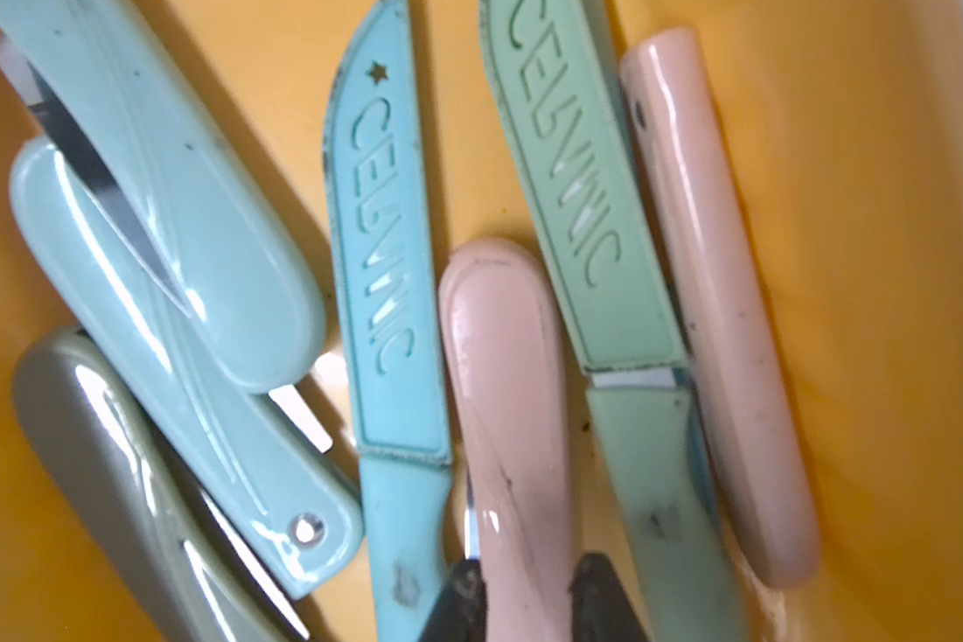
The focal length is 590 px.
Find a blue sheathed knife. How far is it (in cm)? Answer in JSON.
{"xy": [373, 140], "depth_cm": 10.7}
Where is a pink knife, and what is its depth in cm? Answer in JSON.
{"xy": [502, 333], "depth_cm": 10.5}
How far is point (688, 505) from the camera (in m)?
0.104
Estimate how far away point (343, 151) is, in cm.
10.8
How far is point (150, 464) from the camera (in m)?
0.114
